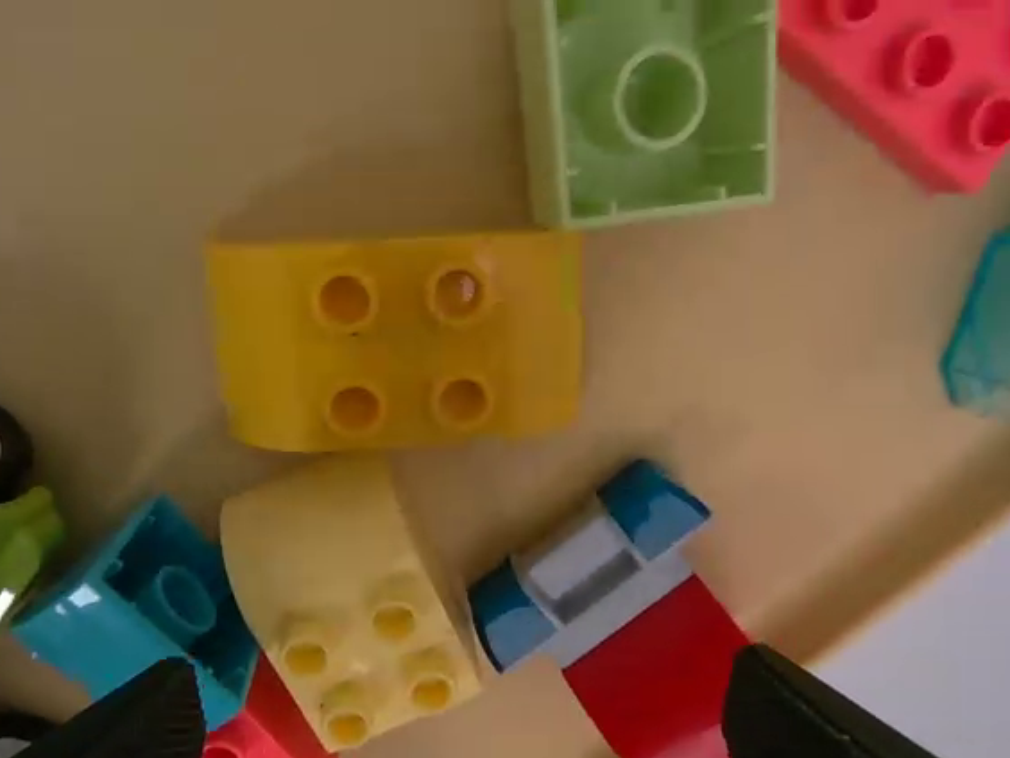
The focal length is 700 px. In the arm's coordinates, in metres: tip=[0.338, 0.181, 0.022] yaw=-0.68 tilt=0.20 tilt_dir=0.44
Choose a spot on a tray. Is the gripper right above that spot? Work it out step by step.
Tray: at (36, 162)
Going straight down, the gripper lands at: (447, 574)
Error right in the picture ≈ -0.066 m
Error up in the picture ≈ 0.072 m
Picture right, in the arm's axes = (cos(yaw), sin(yaw)) = (cos(-0.68), sin(-0.68)) = (0.778, -0.629)
Picture up, in the arm's axes = (-sin(yaw), cos(yaw)) = (0.629, 0.778)
Move = error right · picture right + error up · picture up = -0.066 · (0.778, -0.629) + 0.072 · (0.629, 0.778) = (-0.006, 0.098) m
Goal = tip + move = (0.338, 0.181) + (-0.006, 0.098) = (0.332, 0.279) m
Length of the move = √((-0.006)² + 0.098²) = 0.098 m
Lined up (within 0.02 m)? 0.098 ≥ 0.02, so no
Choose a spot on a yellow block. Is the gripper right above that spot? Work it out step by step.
Yellow block: at (394, 343)
Going straight down, the gripper lands at: (447, 574)
Error right in the picture ≈ -0.007 m
Error up in the picture ≈ 0.044 m
Picture right, in the arm's axes = (cos(yaw), sin(yaw)) = (cos(-0.68), sin(-0.68)) = (0.778, -0.629)
Picture up, in the arm's axes = (-sin(yaw), cos(yaw)) = (0.629, 0.778)
Move = error right · picture right + error up · picture up = -0.007 · (0.778, -0.629) + 0.044 · (0.629, 0.778) = (0.022, 0.039) m
Goal = tip + move = (0.338, 0.181) + (0.022, 0.039) = (0.360, 0.220) m
Length of the move = √(0.022² + 0.039²) = 0.045 m
Lined up (within 0.02 m)? 0.045 ≥ 0.02, so no
